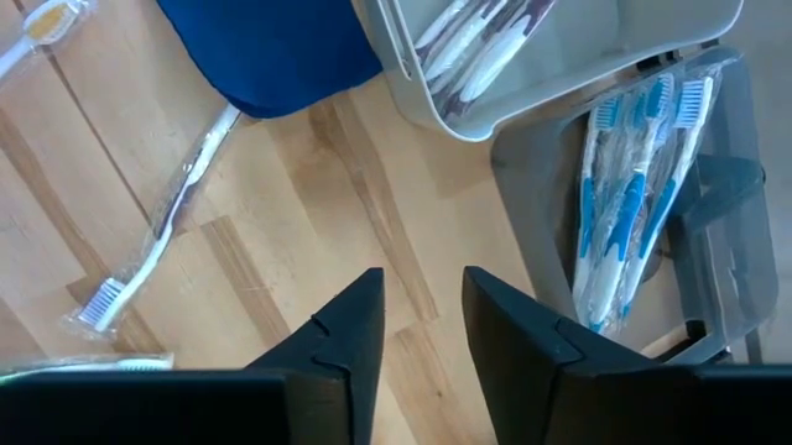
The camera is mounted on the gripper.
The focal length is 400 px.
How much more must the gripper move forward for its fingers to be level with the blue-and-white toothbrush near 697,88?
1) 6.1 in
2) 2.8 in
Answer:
1
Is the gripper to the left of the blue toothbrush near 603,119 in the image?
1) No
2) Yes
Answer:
2
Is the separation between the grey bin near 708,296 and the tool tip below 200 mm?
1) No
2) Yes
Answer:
1
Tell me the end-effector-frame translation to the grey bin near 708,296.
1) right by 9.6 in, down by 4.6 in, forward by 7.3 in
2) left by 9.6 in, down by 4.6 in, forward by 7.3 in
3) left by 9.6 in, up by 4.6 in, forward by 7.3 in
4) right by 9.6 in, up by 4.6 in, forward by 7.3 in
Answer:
1
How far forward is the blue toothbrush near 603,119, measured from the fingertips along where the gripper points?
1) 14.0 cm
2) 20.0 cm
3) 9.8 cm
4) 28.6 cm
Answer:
2
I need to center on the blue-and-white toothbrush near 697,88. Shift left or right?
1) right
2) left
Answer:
1
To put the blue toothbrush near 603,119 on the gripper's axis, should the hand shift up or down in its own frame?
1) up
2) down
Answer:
1
